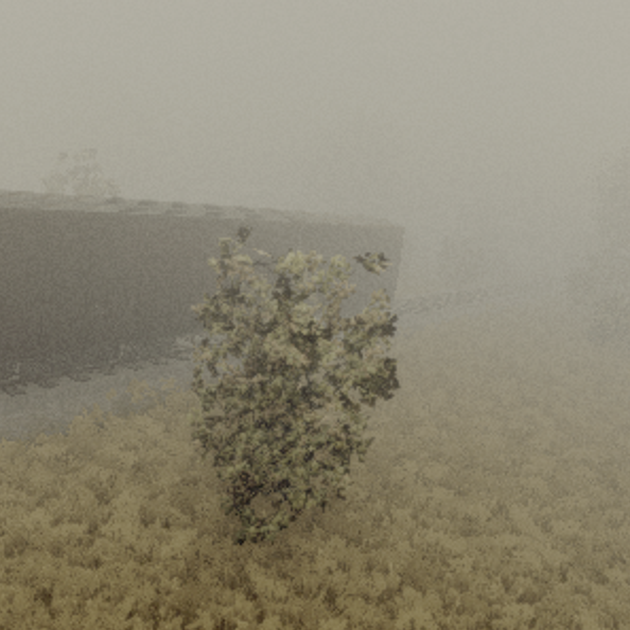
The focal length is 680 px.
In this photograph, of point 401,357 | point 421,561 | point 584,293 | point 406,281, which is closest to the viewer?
point 421,561

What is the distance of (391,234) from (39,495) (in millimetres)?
22061

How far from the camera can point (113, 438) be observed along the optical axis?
53.1 ft

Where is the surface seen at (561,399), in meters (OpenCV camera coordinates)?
(8.97, 3.02, 26.17)

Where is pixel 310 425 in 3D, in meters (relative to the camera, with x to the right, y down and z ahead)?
(-0.12, 1.94, 12.43)

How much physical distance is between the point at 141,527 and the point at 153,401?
21.2 feet

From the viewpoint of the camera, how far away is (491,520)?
47.7 feet

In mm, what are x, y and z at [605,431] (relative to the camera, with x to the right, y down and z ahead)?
(9134, 3609, 22743)

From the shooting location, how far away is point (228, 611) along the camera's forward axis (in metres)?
10.6

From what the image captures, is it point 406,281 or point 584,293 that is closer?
point 584,293

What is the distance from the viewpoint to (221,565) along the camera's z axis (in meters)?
11.9

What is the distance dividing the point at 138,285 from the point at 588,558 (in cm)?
1263

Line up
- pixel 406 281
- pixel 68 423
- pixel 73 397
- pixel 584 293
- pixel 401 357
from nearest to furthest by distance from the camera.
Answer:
pixel 68 423, pixel 73 397, pixel 401 357, pixel 584 293, pixel 406 281

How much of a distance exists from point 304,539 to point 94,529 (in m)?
3.93

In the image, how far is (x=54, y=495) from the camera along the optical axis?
13593 mm

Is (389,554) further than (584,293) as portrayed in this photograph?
No

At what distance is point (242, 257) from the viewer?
12417 millimetres

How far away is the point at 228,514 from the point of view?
12.3 m

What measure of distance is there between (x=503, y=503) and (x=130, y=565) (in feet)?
29.6

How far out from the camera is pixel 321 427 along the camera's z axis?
1258 centimetres

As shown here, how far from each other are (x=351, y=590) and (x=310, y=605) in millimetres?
1242

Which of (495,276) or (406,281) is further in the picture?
(495,276)
